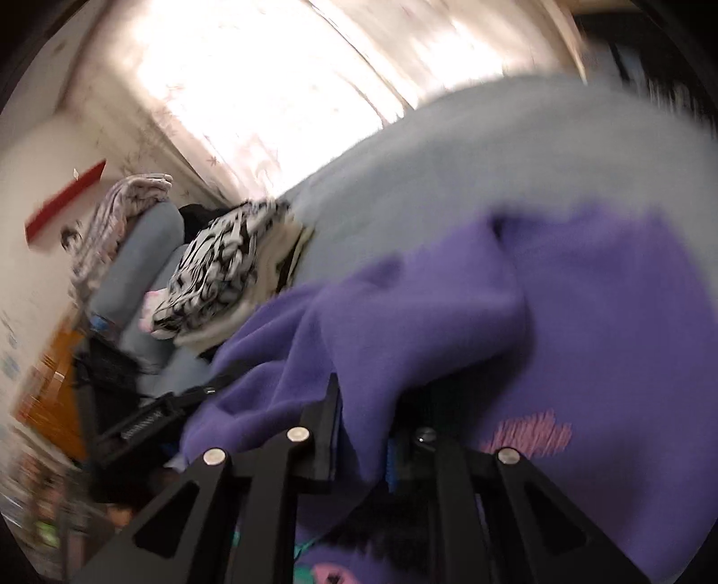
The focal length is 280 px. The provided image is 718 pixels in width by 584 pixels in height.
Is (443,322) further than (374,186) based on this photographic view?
No

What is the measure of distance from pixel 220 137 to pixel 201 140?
0.390 ft

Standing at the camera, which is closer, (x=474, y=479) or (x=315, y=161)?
(x=474, y=479)

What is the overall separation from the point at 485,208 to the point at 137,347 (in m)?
0.999

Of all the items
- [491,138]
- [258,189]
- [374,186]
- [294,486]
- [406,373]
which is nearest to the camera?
[294,486]

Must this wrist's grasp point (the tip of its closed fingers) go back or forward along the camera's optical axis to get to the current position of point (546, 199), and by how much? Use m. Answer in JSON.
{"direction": "forward", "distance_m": 0.087}

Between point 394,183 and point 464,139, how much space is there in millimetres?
162

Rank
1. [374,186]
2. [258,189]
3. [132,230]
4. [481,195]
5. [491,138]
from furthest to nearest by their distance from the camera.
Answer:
[258,189]
[132,230]
[374,186]
[491,138]
[481,195]

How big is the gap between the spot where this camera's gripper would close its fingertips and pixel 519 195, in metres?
0.261

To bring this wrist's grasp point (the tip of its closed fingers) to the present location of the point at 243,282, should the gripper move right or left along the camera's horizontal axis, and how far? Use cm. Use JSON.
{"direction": "left", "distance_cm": 17.9}

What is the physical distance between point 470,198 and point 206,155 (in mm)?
1392

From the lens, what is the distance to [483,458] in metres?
0.067

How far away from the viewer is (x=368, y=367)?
0.098 m

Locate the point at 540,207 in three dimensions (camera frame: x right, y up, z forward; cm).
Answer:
(17.6, 9.9, 21.4)

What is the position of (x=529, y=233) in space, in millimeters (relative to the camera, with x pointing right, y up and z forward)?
(141, 63, 193)

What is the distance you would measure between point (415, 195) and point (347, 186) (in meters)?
0.274

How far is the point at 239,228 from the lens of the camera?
1.398ft

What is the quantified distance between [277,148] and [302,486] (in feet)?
4.474

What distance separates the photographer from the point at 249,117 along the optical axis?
97.7cm

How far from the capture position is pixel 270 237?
467 mm

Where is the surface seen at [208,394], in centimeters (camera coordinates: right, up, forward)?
(-10.7, -6.0, 16.5)

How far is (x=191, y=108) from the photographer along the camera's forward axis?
896mm

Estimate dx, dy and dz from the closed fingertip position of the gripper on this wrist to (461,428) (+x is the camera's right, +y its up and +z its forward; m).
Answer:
(0.054, -0.028, 0.003)

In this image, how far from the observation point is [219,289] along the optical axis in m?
0.377

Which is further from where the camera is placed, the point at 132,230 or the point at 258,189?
the point at 258,189

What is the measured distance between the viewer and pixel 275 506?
0.048 meters

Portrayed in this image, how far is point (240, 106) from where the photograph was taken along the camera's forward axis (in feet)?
3.043
